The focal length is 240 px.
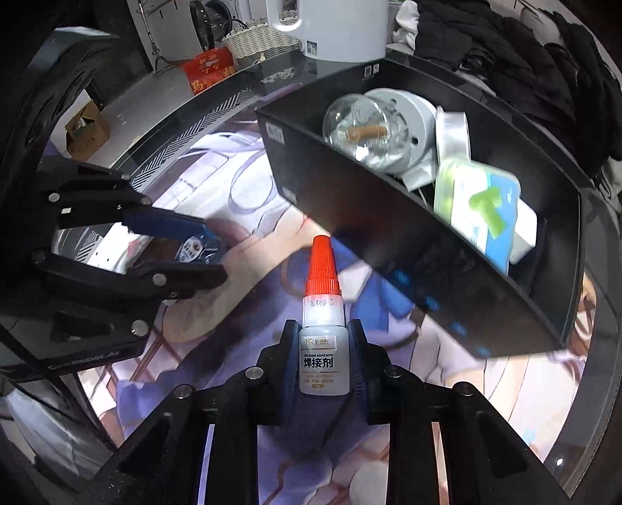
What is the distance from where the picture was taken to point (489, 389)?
0.356 feet

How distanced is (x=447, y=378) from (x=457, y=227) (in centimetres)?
8.5

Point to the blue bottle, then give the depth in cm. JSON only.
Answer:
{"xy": [198, 246], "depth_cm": 13.3}

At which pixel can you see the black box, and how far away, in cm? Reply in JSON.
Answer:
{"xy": [369, 232], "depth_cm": 10.9}

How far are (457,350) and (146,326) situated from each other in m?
0.160

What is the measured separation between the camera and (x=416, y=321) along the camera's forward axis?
0.417 feet

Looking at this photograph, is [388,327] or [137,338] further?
[388,327]

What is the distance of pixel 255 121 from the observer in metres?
0.195

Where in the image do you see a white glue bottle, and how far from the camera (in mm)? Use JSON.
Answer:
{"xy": [323, 357], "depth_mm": 105}

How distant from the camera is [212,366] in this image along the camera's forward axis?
0.121 metres

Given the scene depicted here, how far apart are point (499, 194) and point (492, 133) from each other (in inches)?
2.10

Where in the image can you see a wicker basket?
[256, 42]

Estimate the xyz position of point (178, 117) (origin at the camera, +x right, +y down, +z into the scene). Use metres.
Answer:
(-0.190, -0.202, 0.225)

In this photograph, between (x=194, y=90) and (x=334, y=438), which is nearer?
(x=334, y=438)

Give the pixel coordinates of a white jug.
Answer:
(342, 27)

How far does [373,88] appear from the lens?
13.6 centimetres

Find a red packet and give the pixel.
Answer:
[210,72]

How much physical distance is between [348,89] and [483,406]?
180mm

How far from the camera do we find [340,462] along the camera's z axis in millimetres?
100

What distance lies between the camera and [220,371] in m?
0.120

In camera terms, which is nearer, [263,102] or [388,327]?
[388,327]

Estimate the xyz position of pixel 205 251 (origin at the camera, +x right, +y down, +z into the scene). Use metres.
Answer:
(-0.071, -0.011, 0.132)

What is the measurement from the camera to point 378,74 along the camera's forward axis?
125mm
